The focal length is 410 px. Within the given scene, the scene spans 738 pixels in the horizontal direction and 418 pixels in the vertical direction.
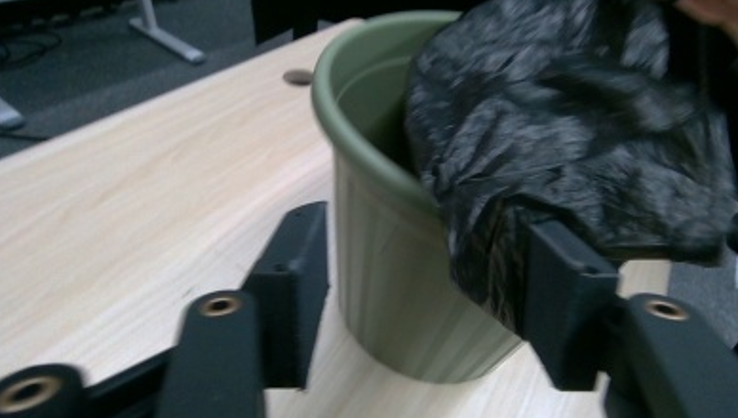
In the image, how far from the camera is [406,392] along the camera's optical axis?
0.303 m

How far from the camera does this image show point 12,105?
4.920ft

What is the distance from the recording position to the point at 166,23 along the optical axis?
6.826 ft

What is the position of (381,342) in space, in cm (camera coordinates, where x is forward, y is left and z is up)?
(29.4, -0.9, -9.6)

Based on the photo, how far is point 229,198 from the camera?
41.7 cm

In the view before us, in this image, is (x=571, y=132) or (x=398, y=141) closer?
(x=571, y=132)

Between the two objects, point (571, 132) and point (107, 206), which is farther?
point (107, 206)

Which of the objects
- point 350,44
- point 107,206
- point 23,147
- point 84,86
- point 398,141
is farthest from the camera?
point 84,86

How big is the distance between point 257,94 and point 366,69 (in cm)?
31.2

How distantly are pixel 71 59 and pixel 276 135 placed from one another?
178.1 cm

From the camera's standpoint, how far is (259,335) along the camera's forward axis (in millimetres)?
70

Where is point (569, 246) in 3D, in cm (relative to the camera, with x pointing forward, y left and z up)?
(7.9, -3.9, -0.7)

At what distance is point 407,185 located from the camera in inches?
6.55

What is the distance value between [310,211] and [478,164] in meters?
0.051

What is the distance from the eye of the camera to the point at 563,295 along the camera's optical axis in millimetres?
74

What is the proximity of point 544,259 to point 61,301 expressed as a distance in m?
0.369

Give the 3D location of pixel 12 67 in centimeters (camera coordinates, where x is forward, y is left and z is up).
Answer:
(165.9, 141.4, 56.3)

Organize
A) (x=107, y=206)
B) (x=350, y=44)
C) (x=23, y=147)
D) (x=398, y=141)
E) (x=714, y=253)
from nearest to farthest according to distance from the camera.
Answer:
(x=714, y=253)
(x=350, y=44)
(x=398, y=141)
(x=107, y=206)
(x=23, y=147)

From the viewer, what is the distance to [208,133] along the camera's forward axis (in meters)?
0.482

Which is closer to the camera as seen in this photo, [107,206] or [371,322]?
[371,322]

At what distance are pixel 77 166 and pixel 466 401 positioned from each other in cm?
43.0

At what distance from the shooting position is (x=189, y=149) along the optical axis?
0.461 meters

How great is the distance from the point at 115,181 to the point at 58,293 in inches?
5.11
